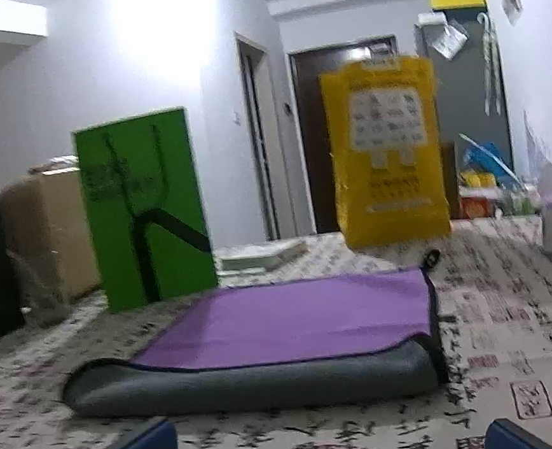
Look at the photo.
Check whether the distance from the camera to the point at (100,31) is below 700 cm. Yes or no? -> yes
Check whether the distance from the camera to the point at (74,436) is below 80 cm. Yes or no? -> yes
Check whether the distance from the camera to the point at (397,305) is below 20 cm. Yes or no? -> no
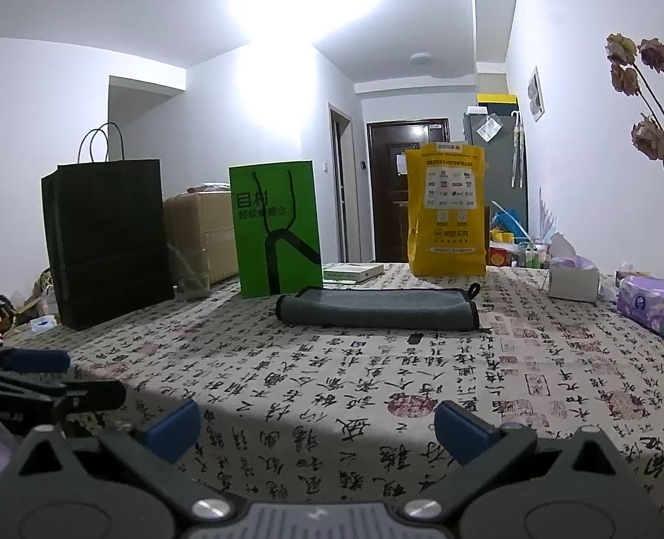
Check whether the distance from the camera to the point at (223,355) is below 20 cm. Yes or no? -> no
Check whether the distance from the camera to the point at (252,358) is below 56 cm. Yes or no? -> yes
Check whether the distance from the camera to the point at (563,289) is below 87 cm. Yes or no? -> yes
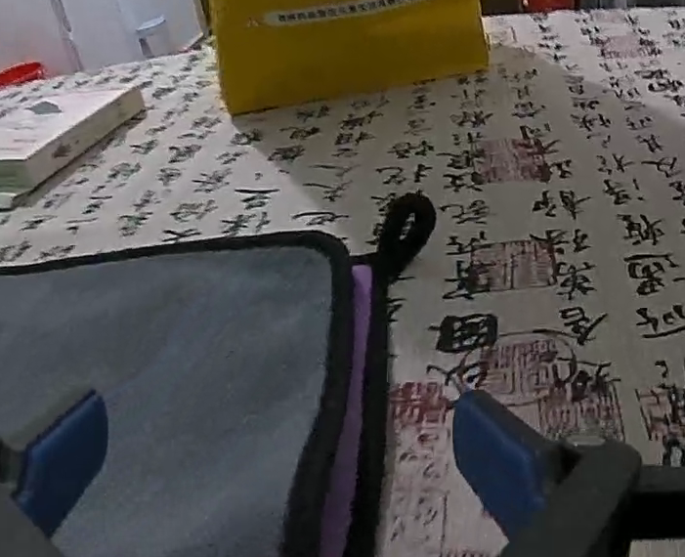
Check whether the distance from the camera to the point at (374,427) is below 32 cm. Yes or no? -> yes
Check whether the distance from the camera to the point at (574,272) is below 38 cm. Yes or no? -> yes
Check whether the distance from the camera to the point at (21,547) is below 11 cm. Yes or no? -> yes
